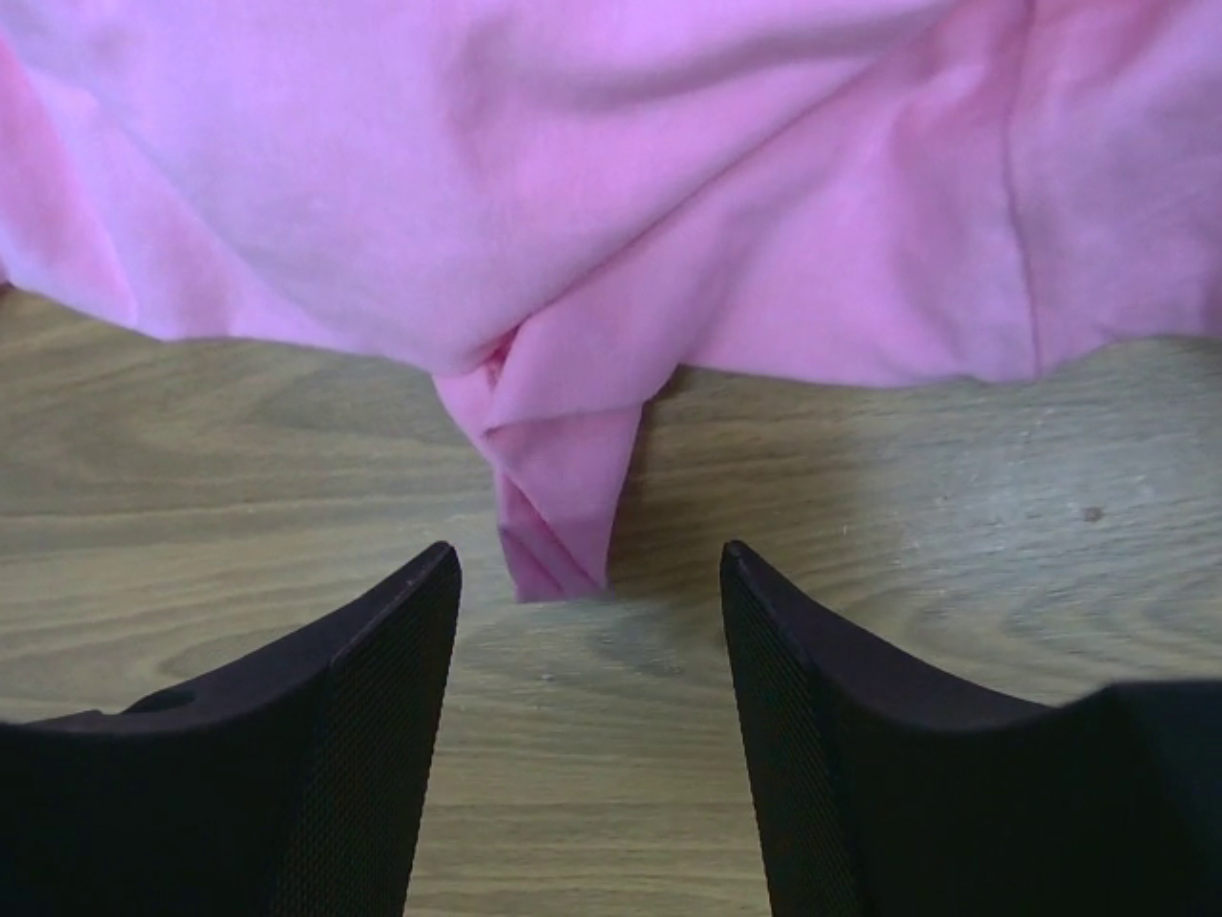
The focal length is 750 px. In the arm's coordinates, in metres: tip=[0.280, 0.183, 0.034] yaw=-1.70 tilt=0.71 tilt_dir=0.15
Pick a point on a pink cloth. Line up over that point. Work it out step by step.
Pink cloth: pixel (541, 201)
Going straight down, the gripper lands at: (598, 545)
Offset right in the picture ≈ -0.003 m
Offset up in the picture ≈ 0.066 m
Picture right, in the arm's axes = (cos(yaw), sin(yaw)) = (cos(-1.70), sin(-1.70)) = (-0.129, -0.992)
Picture up, in the arm's axes = (-sin(yaw), cos(yaw)) = (0.992, -0.129)
Move = offset right × picture right + offset up × picture up = -0.003 × (-0.129, -0.992) + 0.066 × (0.992, -0.129) = (0.066, -0.006) m
Target = tip + move = (0.280, 0.183) + (0.066, -0.006) = (0.346, 0.177) m
Length of the move = √(0.066² + (-0.006)²) = 0.066 m
Lined up already (within 0.02 m)? 0.066 ≥ 0.02, so no
